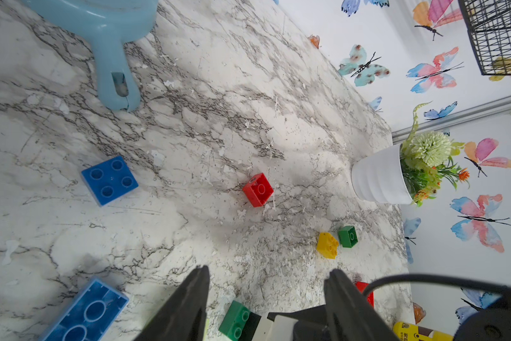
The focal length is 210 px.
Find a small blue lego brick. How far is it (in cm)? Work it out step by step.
Position in the image: (109, 178)
Edges: (100, 163), (119, 196)
Span in pixels = √((119 − 100)² + (196 − 163)²) = 38 px
Real span ≈ 3.1 cm
Depth = focal length × real span ÷ span in pixels = 210 × 3.1 ÷ 38 = 17.1 cm
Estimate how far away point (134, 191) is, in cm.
21.3
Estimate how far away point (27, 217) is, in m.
0.163
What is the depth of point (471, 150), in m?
0.652
